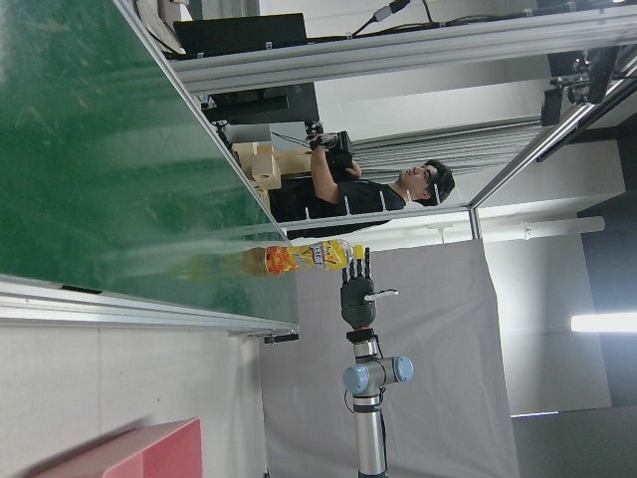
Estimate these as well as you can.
> Relative to the camera, is the point at (188, 266) farther off than the point at (486, 463)? True or false?
False
> is the point at (94, 79) further away than 14 centimeters from cam
True or false?
True
> Estimate the camera's range to the point at (256, 201). Tell me briefly.
Estimated at 97.9 centimeters.
> Say whether the point at (277, 443) sits closer to the lens than the point at (39, 137) does. True or false?
False
> Estimate depth: the point at (363, 397). Answer in a sentence.
It's roughly 128.2 centimeters from the lens.
> how far apart the point at (256, 201) and the point at (188, 266)
Tell me briefly.
Just about 48.8 centimeters.
> Give the 3D distance separating the point at (486, 463) and the point at (277, 443). Tell me briefly.
77.9 centimeters or so.
